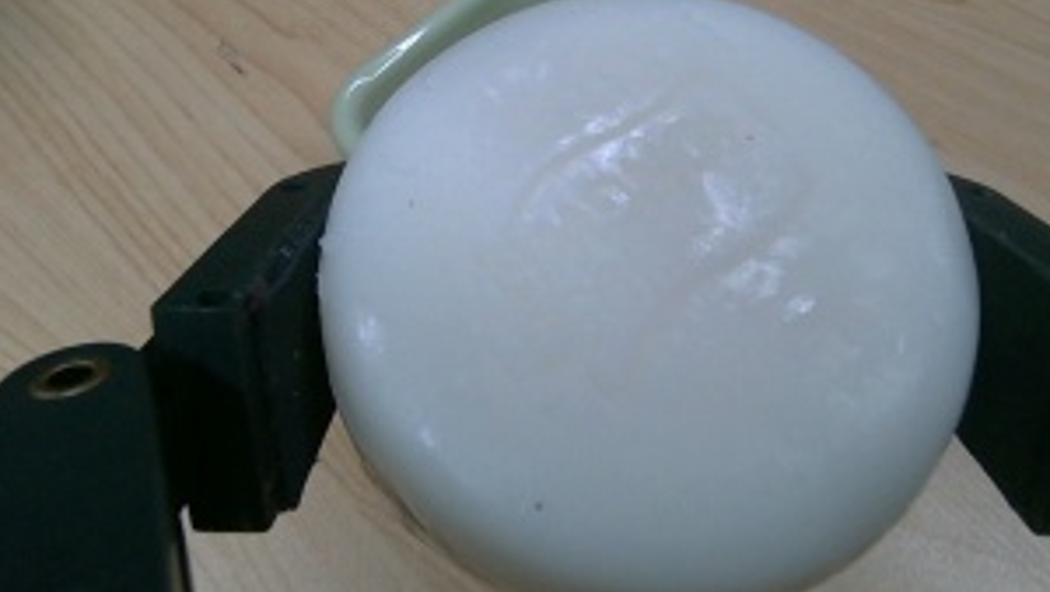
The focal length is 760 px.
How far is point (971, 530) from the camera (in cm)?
17.0
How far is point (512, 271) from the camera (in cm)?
7.2
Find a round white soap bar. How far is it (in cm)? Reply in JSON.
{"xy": [649, 281], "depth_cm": 7.1}
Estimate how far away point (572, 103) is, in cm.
7.9
